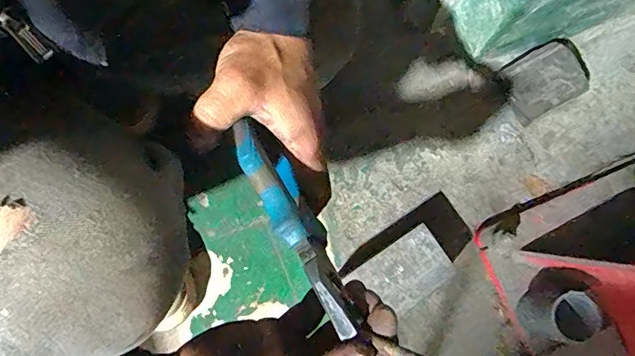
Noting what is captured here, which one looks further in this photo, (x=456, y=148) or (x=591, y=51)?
(x=591, y=51)

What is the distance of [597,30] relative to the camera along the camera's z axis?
2.605ft

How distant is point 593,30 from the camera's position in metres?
0.790

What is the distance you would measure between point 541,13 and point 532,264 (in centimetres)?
34.3

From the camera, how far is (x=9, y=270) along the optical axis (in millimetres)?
236

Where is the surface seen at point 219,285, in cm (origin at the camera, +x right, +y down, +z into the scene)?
(-13.8, 15.2, 66.8)

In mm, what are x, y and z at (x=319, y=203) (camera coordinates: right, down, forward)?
(1, 19, 349)

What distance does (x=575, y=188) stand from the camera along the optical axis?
72.3cm

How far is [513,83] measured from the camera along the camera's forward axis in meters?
0.735

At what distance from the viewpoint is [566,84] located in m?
0.725

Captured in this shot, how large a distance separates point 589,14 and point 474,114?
220 mm

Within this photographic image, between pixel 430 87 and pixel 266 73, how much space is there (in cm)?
50.4

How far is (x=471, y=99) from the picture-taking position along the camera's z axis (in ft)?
2.495

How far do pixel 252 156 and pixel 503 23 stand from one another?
18.83 inches

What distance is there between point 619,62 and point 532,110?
21.7 centimetres

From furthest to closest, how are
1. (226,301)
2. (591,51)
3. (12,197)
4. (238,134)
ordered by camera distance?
1. (591,51)
2. (226,301)
3. (238,134)
4. (12,197)

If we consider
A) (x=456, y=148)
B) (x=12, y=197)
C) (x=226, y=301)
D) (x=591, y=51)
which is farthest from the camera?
(x=591, y=51)

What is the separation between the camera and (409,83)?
0.756 metres

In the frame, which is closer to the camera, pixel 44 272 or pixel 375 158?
pixel 44 272

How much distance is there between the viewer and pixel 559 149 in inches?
29.38

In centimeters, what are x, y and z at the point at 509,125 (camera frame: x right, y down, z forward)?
(30.3, -8.4, 74.6)

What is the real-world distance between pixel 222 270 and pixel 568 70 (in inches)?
23.80

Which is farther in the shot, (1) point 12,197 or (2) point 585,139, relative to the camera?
(2) point 585,139
